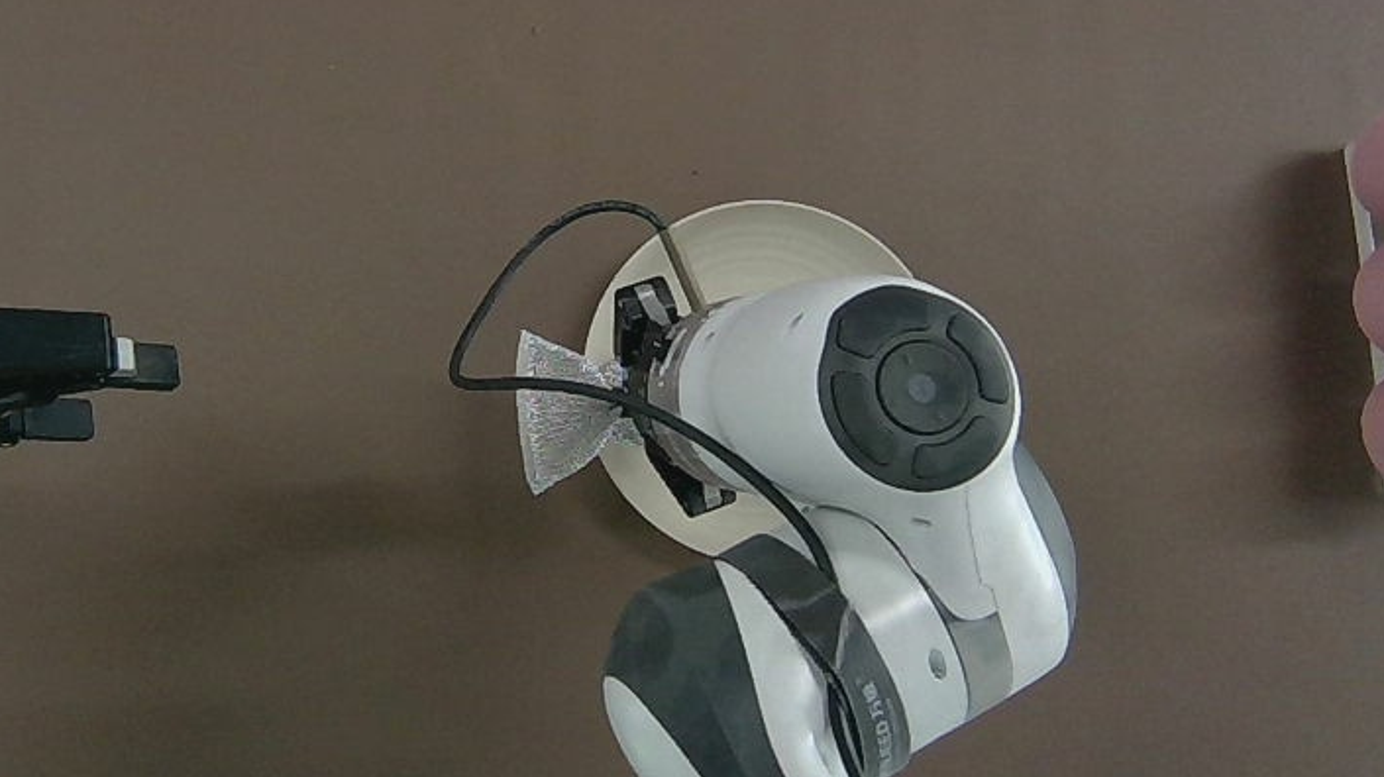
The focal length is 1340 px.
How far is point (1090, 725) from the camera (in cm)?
82.9
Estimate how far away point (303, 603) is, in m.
0.838
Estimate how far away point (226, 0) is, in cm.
88.3
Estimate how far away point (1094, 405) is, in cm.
85.2
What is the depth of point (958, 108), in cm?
87.6
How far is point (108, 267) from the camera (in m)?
0.867
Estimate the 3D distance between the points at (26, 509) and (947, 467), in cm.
60.5
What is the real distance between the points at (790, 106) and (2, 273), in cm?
51.9
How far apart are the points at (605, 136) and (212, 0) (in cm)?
27.3
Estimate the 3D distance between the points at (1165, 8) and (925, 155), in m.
0.188
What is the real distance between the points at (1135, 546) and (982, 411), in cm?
46.7
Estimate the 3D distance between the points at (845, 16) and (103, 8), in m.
0.487
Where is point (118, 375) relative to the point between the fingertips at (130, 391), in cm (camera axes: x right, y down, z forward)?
1.1, -1.0, -5.7
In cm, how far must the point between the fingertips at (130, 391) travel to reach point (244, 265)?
19.4
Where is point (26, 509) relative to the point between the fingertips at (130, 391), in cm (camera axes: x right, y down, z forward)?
-11.1, 8.2, 16.1
